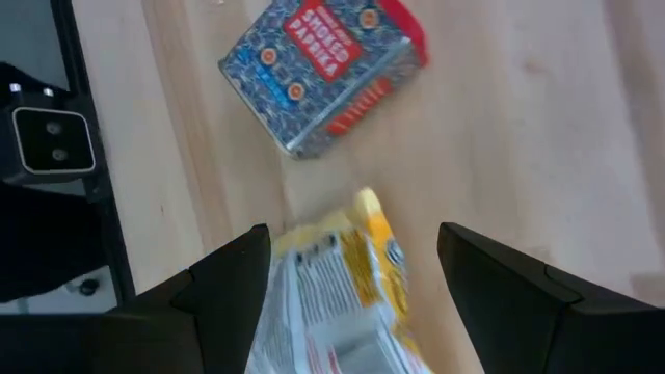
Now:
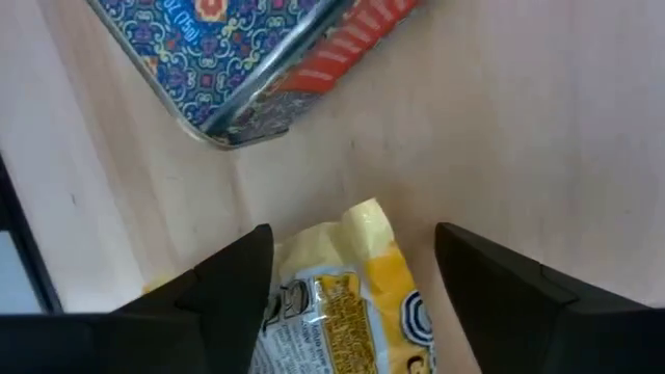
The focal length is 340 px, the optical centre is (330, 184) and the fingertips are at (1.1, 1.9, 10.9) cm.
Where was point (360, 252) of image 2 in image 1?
[362, 217]
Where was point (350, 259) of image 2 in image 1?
[357, 223]
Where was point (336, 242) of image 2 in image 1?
[348, 216]
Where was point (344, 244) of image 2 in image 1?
[352, 216]
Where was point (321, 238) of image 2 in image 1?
[340, 214]
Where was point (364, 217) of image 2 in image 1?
[365, 199]
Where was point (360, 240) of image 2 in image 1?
[363, 210]
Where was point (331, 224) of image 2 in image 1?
[344, 207]
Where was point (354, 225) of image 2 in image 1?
[360, 203]
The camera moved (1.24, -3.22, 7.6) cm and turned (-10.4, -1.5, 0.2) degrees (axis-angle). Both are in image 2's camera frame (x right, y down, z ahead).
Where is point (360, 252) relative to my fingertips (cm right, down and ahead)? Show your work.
In image 1: (362, 217)
Lens distortion: small
Corrected for the turn = (362, 217) rotated by (10.4, 1.5, -0.2) degrees = (371, 155)
Disparity in y = 155 - 252 = -97 px
Pixels from centre = 155 - 184 = -29 px
Depth = (focal length * move down - pixels from centre * move ahead) / disparity = (340 * (-3.22) - (-29) * 7.6) / (-97) = (-1094.8 - (-220.4)) / (-97) = -874.4 / (-97) = 9.0 cm
Right of the camera = (x - centre x) * depth / focal length = (360 - 330) * 9.0 / 340 = 0.8 cm
Down from the camera = (y - centre y) * depth / focal length = (252 - 184) * 9.0 / 340 = 1.8 cm
Offset = (right, down, depth) - fingertips = (0.8, 1.8, 9.0) - (1.1, 1.9, 10.9) = (-0.3, -0.1, -1.9) cm
Between the fingers? yes
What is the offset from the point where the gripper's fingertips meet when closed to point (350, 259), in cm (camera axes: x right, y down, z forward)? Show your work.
In image 1: (357, 223)
Lens distortion: small
Corrected for the turn = (357, 223) rotated by (10.4, 1.5, -0.2) degrees = (366, 161)
Disparity in y = 161 - 259 = -98 px
Pixels from centre = 161 - 184 = -23 px
Depth = (focal length * move down - pixels from centre * move ahead) / disparity = (340 * (-3.22) - (-23) * 7.6) / (-98) = (-1094.8 - (-174.8)) / (-98) = -920 / (-98) = 9.4 cm
Right of the camera = (x - centre x) * depth / focal length = (350 - 330) * 9.4 / 340 = 0.6 cm
Down from the camera = (y - centre y) * depth / focal length = (259 - 184) * 9.4 / 340 = 2.1 cm
Offset = (right, down, depth) - fingertips = (0.6, 2.1, 9.4) - (1.1, 1.9, 10.9) = (-0.5, 0.2, -1.5) cm
Between the fingers? yes
